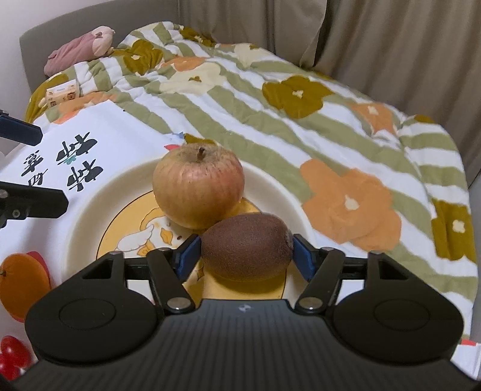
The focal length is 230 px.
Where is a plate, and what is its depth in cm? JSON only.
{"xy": [122, 217], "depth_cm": 18.7}
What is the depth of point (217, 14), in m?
1.131
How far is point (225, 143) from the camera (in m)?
0.586
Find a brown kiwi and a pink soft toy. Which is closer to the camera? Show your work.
Brown kiwi: pixel (248, 247), depth ≈ 12.0 cm
Pink soft toy: pixel (94, 44), depth ≈ 71.3 cm
Depths: 12.0 < 71.3
Closer: brown kiwi
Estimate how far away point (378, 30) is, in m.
0.693
